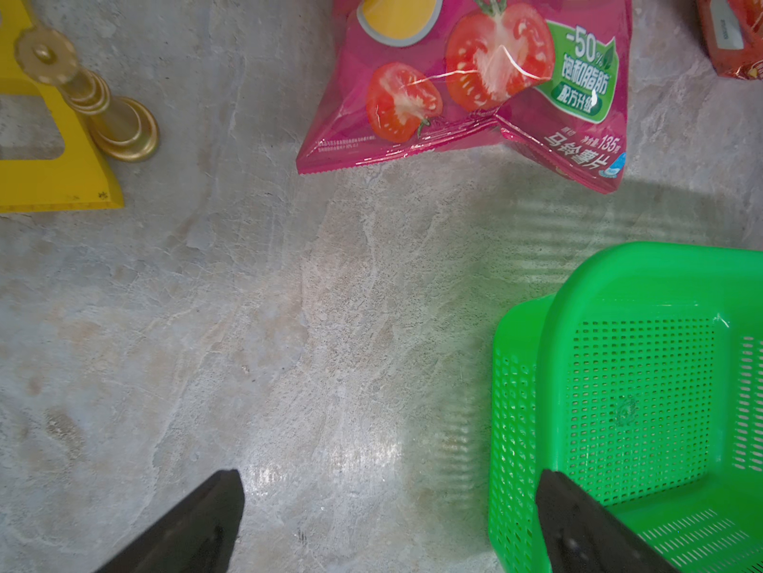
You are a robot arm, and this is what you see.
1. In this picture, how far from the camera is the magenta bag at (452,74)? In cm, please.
The depth is 14.8 cm.
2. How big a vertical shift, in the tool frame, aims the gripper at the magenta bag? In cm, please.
Moving 10.8 cm up aligns it.
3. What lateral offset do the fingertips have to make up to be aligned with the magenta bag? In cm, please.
Roughly 2.8 cm right.
